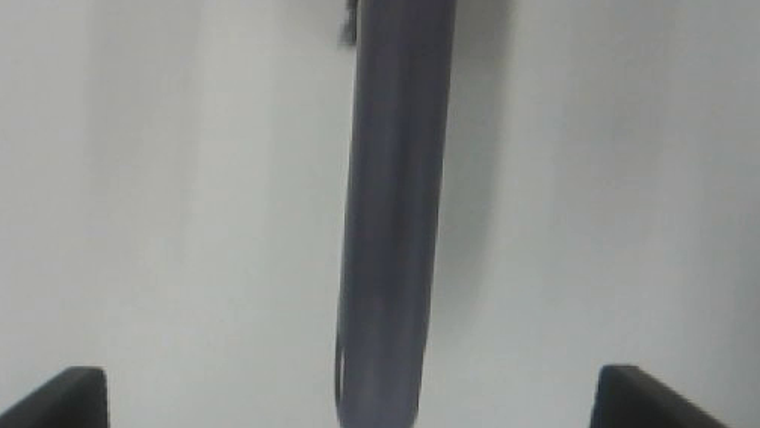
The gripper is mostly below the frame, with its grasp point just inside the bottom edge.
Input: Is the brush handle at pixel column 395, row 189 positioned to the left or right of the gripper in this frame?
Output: Right.
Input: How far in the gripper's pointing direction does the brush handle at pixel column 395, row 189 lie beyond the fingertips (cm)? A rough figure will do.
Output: Approx. 10 cm.
